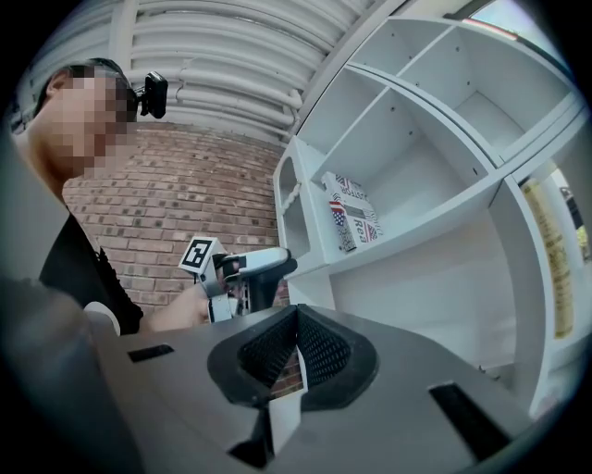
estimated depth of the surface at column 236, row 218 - 747 mm.
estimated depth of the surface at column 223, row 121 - 1018 mm.
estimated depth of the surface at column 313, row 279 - 666 mm.
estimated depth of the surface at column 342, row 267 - 494 mm.
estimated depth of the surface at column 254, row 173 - 950 mm.
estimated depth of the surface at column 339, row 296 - 688 mm.
